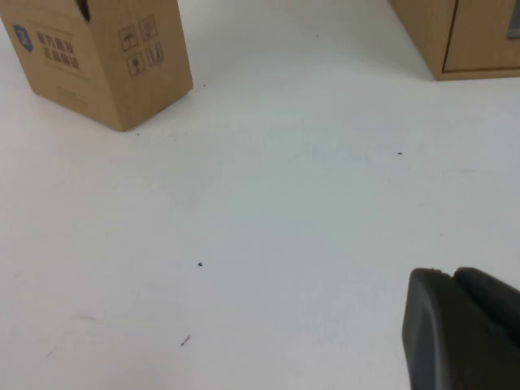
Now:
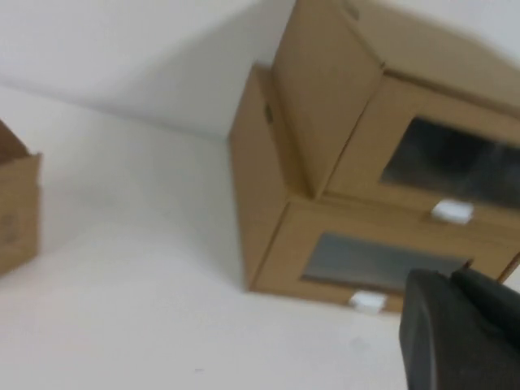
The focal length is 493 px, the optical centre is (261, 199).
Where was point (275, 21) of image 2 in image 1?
out of view
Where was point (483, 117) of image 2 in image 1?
out of view
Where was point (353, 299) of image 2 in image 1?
out of view
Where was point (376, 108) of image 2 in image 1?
out of view
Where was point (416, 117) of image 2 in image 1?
out of view
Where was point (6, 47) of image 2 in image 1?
out of view
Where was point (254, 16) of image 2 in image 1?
out of view
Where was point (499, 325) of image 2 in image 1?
on the gripper
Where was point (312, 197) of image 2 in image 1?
out of view
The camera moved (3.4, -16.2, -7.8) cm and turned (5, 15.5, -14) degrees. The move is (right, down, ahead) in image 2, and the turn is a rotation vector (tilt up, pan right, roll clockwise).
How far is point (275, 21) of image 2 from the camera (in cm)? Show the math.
Match in image 1: out of view, so can't triangulate
Depth by eye: about 72.8 cm
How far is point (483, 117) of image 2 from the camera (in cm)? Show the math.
Match in image 1: out of view, so can't triangulate
Depth by eye: about 46.2 cm
